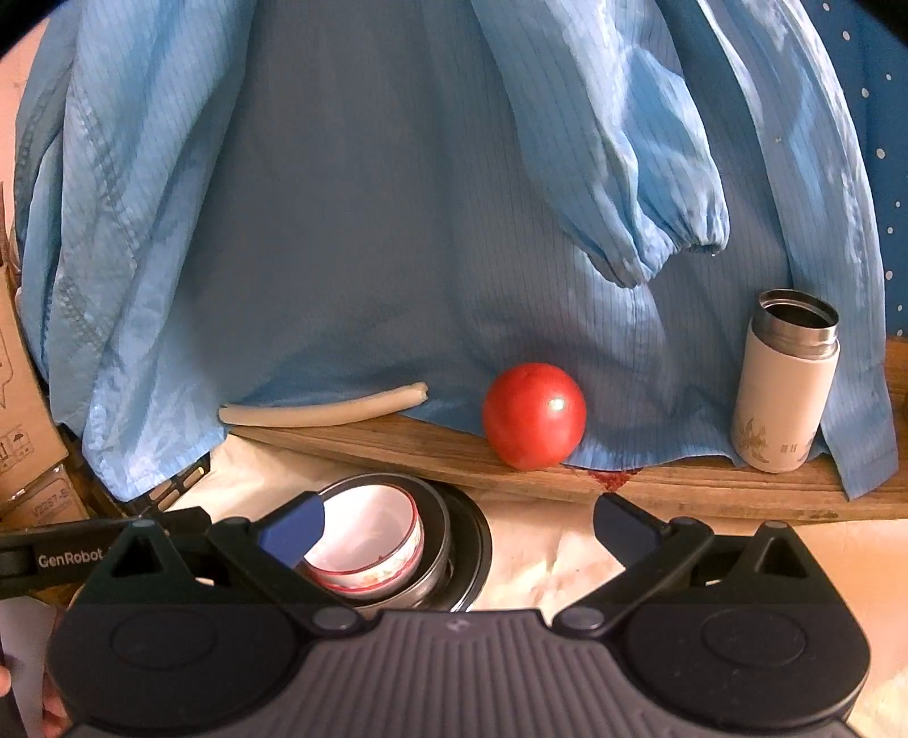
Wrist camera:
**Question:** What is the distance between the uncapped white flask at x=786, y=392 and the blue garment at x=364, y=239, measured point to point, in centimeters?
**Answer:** Approximately 31cm

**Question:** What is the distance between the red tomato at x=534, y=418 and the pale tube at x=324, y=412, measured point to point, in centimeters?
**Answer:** Approximately 20cm

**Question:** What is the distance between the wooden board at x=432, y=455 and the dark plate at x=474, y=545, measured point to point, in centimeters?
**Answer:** Approximately 8cm

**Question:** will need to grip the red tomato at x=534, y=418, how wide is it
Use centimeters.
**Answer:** Approximately 7cm

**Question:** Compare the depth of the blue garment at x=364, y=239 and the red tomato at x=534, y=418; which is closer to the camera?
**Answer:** The red tomato

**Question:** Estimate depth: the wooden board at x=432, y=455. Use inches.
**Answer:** Approximately 12in

